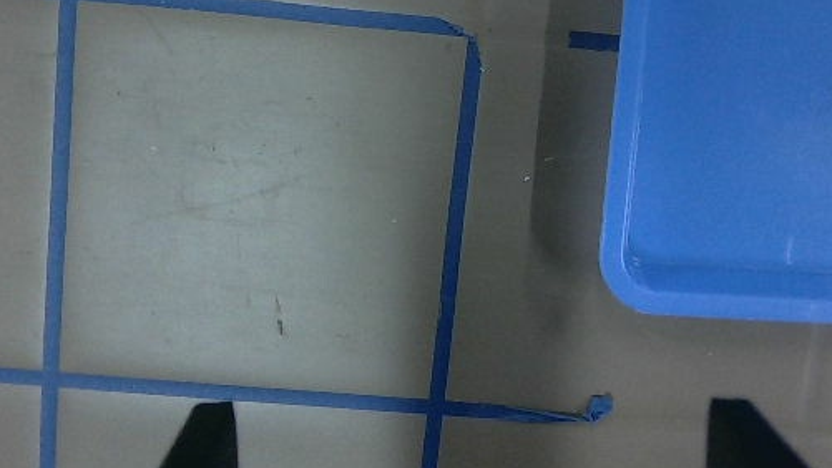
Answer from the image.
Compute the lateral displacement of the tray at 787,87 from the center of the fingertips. Maybe 8.4 inches right.
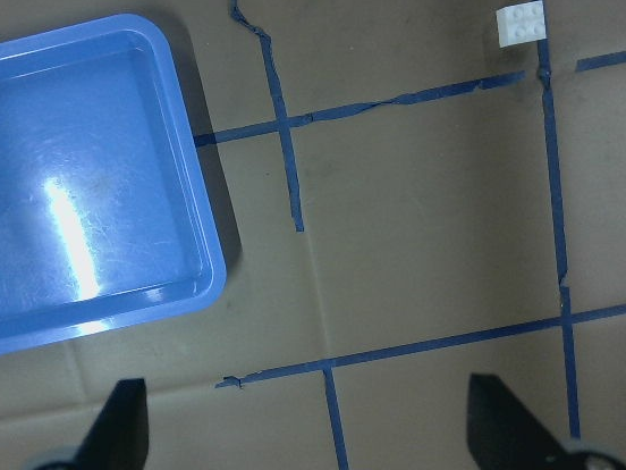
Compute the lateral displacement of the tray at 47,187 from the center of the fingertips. Maybe 8.5 inches left.
